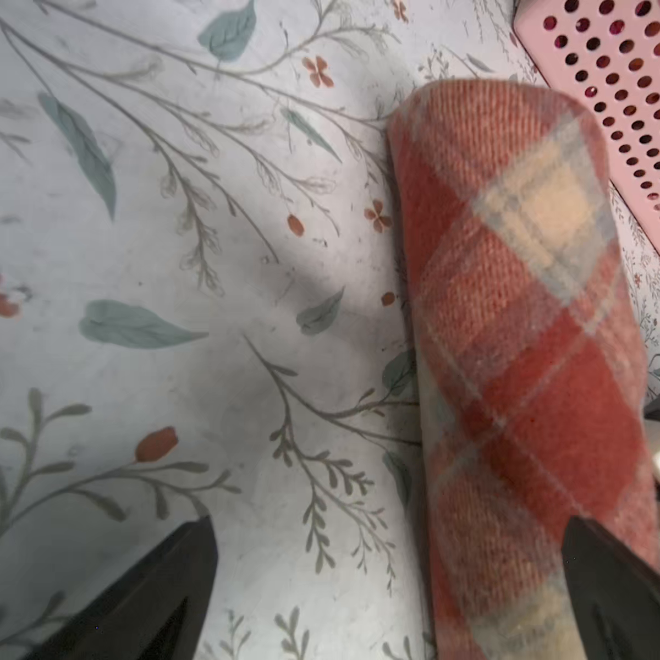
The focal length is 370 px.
To get the cloth at [526, 328] over to the pink basket at [610, 51], would it have to move closer to the camera or farther from the camera? Return JSON.
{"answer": "farther"}

To be placed on the pink basket at [610, 51], does the cloth at [526, 328] have to go down or up in the frame? Return JSON.
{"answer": "up"}

Sideways direction to move the gripper away from the cloth at [526, 328]? Return JSON.
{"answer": "left"}

